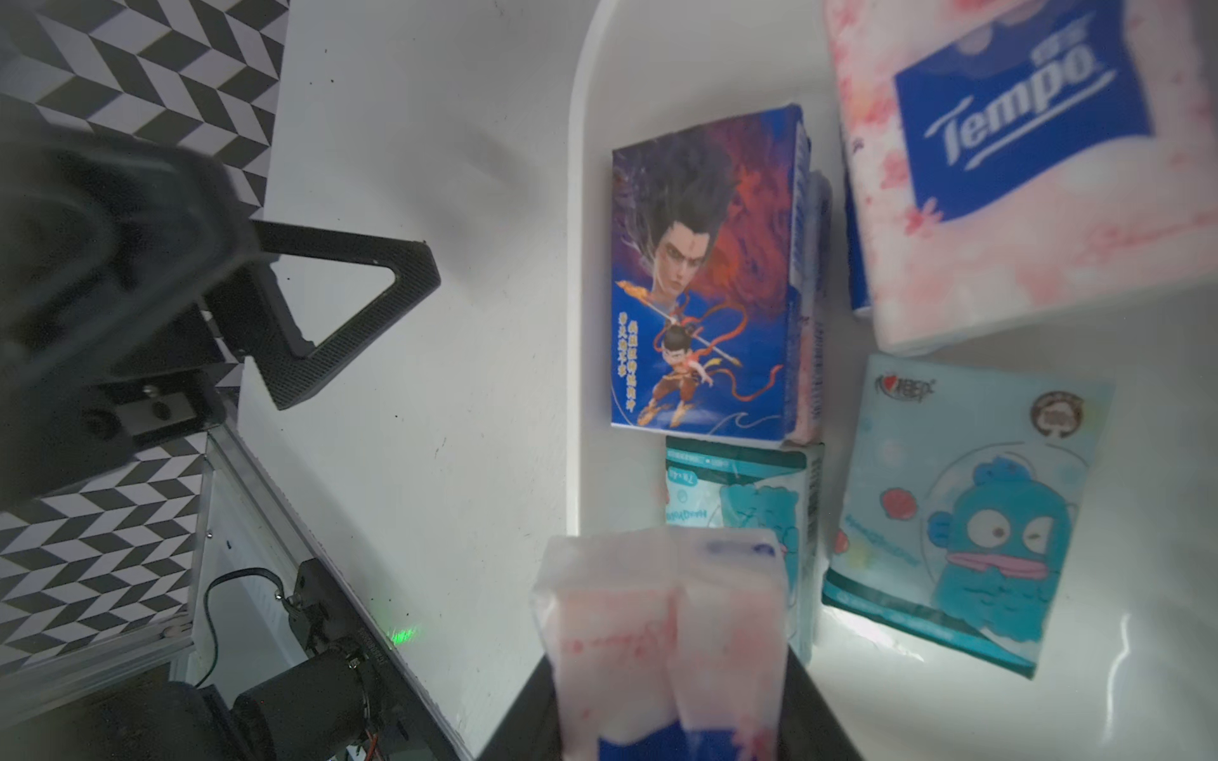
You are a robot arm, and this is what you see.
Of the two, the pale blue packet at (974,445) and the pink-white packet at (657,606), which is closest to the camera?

That's the pink-white packet.

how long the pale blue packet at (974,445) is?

I make the pale blue packet at (974,445) about 73 millimetres.

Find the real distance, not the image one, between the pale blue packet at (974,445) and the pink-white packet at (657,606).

approx 104 millimetres

